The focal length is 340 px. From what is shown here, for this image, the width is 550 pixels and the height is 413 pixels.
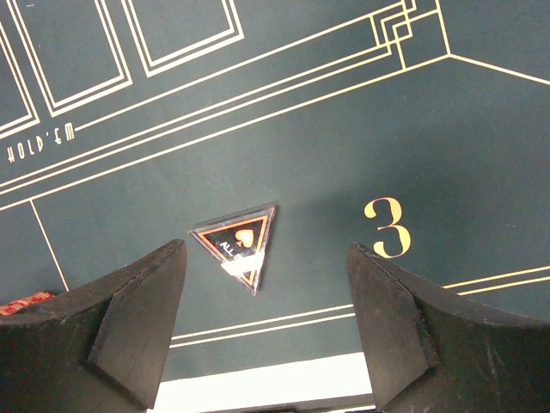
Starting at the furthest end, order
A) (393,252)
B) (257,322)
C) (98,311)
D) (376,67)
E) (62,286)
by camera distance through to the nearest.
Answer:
(62,286)
(257,322)
(393,252)
(376,67)
(98,311)

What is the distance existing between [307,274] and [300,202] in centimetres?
5.6

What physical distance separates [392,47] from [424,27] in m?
0.022

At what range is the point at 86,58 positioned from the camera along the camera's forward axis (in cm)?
25.6

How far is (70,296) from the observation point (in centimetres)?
8.4

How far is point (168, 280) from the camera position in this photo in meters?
0.123

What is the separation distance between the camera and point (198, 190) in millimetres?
259

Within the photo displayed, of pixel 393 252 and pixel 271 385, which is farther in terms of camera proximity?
pixel 271 385

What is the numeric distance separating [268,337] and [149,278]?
19.2cm

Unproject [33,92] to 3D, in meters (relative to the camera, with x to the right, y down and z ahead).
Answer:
(-0.194, -0.091, 0.270)

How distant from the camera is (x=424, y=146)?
8.72 inches

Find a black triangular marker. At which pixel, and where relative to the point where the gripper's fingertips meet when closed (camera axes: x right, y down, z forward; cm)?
[237, 243], offset (-2.4, 1.0, 10.4)

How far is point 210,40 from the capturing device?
0.772 feet

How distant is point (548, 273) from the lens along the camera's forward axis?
222 millimetres

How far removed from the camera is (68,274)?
29.9cm

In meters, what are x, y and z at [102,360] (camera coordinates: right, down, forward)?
(-0.038, 0.035, 0.075)

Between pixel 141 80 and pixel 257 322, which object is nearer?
pixel 141 80
